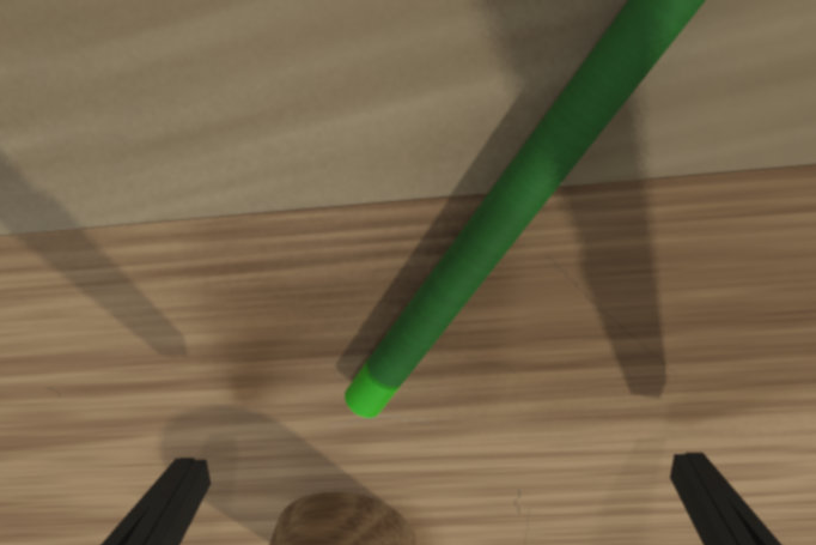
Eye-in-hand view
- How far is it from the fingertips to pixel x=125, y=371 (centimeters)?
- Close to 7.3 centimeters.
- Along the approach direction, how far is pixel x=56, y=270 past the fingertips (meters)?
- Approximately 0.018 meters.
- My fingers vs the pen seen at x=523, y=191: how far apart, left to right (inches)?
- 0.5 inches right, approximately.
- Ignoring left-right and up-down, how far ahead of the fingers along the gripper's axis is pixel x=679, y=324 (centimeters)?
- Roughly 0.9 centimeters ahead of the tips.
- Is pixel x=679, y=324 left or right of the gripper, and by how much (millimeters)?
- I'd say 46 millimeters right.
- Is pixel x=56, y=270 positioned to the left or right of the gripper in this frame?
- left
